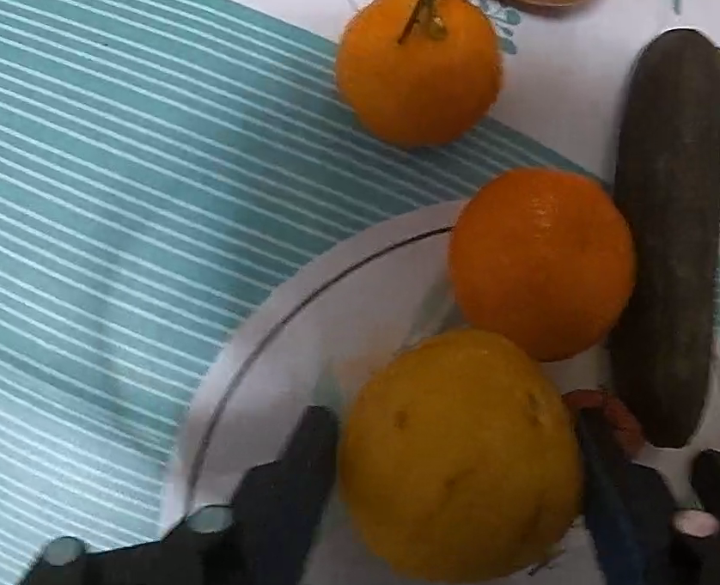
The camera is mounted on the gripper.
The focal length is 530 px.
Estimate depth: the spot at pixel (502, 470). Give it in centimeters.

Around 9.0 cm.

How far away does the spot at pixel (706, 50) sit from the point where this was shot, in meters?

About 0.133 m from the camera.

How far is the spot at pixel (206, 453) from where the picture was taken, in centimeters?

I'd say 12.5 cm.

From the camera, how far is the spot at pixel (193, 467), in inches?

I'd say 4.9 in.

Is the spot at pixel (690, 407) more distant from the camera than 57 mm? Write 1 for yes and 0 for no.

1

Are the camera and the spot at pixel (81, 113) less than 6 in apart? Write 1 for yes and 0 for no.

1

